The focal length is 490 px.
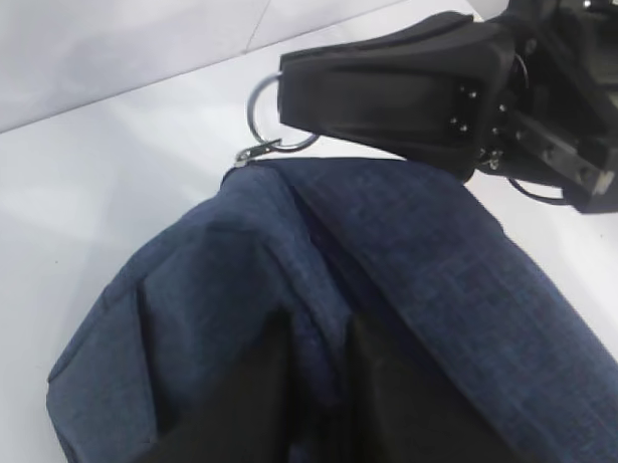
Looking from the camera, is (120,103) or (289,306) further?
(120,103)

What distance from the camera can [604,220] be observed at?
0.528 meters

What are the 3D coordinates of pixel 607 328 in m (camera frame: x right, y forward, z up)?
(0.268, 0.450, -0.087)

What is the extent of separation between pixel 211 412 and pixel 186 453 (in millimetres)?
11

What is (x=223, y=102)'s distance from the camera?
350mm

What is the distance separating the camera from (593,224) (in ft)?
1.688

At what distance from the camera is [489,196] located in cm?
45.4

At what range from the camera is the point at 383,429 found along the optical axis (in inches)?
2.82

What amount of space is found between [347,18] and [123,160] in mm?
255

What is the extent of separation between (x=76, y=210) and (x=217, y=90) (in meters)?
0.132

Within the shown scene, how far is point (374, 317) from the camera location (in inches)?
4.09

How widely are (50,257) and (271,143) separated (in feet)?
0.514

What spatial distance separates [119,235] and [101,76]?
0.308 ft

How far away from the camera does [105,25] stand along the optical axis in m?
0.249

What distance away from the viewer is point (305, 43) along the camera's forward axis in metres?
0.407

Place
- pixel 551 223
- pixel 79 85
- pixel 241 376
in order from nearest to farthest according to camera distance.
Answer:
pixel 241 376, pixel 79 85, pixel 551 223

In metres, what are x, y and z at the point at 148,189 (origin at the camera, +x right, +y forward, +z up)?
(-0.097, 0.300, 0.026)

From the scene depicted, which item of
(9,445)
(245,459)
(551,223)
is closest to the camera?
(245,459)

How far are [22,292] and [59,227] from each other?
3.9 cm

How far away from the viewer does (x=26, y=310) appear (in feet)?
0.805

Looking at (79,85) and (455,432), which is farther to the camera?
(79,85)

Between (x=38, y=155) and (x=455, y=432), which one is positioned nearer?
(x=455, y=432)

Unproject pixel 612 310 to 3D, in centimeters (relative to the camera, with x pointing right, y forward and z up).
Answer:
(28.2, 46.5, -7.4)
